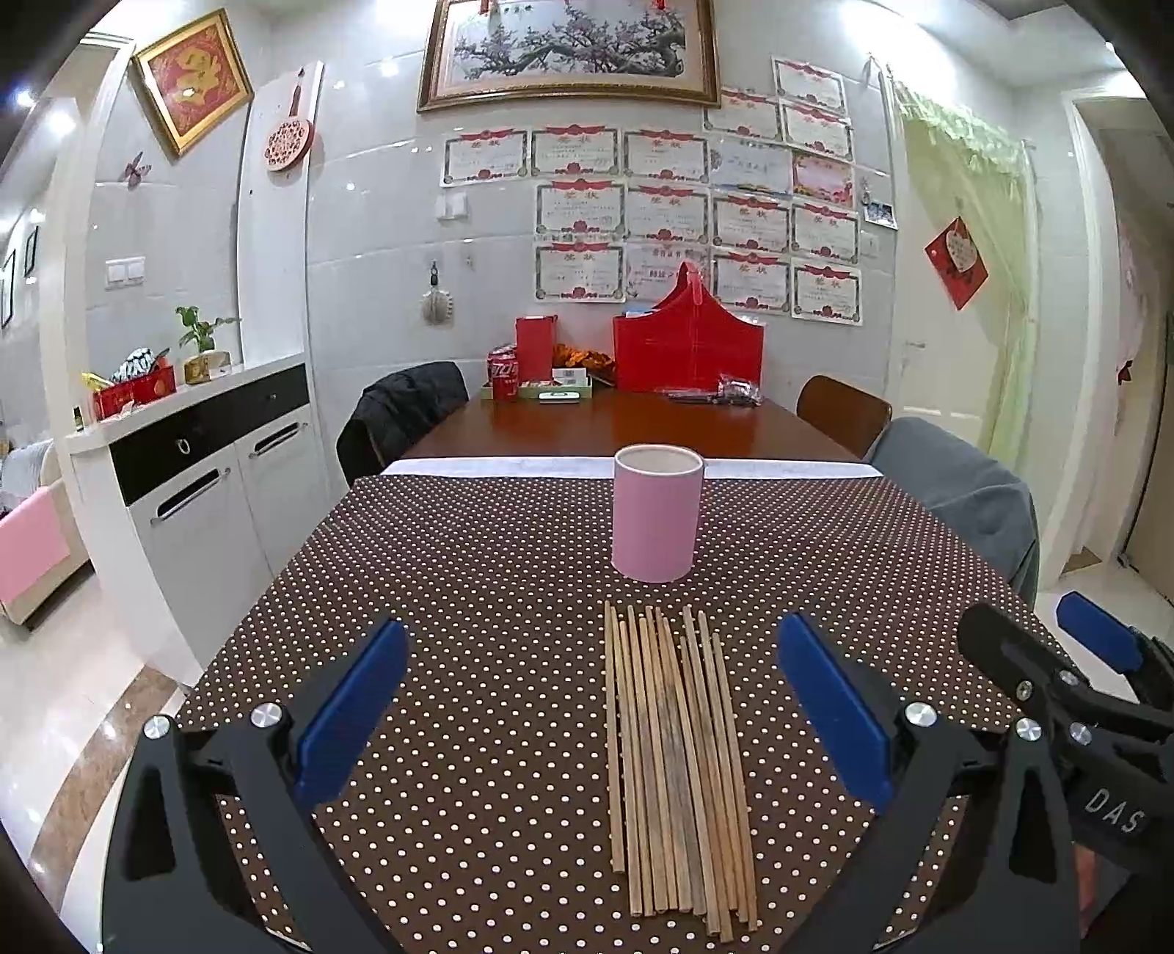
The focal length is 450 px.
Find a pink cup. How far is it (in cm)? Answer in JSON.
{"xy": [658, 478], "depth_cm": 36.8}
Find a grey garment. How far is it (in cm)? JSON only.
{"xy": [952, 478], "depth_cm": 58.3}
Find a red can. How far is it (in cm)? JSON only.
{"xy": [503, 359], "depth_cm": 104.2}
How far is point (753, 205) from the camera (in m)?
1.146
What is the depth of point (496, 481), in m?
0.618
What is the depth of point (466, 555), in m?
0.444
